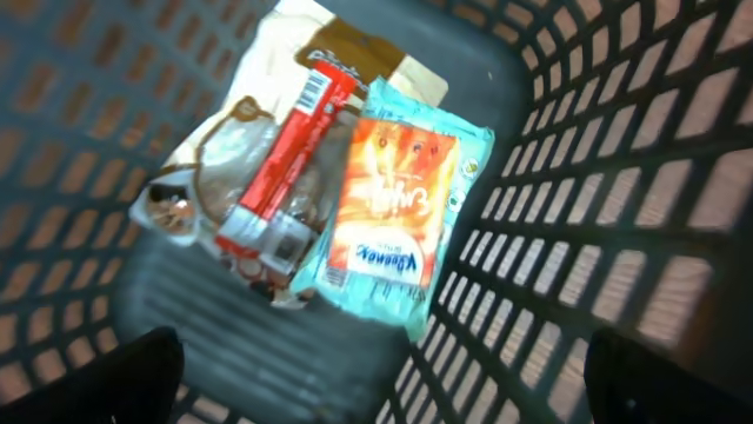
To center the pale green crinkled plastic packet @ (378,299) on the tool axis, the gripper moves 0.1 centimeters right and 6.4 centimeters down.
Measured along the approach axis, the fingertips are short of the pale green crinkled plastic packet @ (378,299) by 9.8 centimeters.
